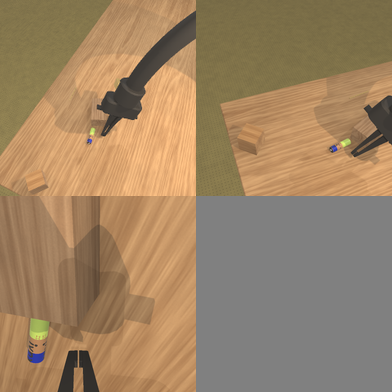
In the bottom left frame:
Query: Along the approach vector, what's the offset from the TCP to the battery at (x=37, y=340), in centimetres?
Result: 1.2 centimetres
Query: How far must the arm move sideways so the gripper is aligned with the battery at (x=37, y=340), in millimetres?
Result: 31 millimetres left
